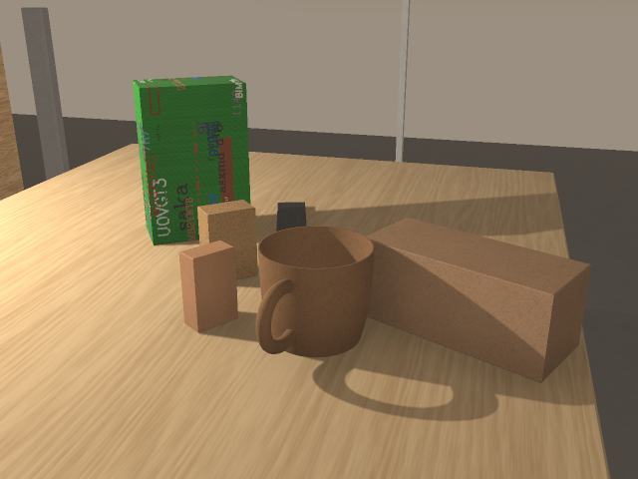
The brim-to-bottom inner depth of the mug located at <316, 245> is 2.8 inches.
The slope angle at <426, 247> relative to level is 0°.
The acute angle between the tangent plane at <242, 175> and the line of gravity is 0°.
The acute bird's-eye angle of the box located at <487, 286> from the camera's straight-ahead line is 50°.
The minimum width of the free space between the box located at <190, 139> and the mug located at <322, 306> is 7.3 inches.
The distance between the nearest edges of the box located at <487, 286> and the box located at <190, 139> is 7.8 inches.
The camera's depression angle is 21°.
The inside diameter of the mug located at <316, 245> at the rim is 3.2 inches.
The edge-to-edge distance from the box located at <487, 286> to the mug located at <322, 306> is 0.2 inches.
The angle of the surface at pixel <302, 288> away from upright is 1°.
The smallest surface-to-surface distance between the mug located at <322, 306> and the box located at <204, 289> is 1.0 inches.
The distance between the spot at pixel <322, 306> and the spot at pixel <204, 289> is 4.0 inches.
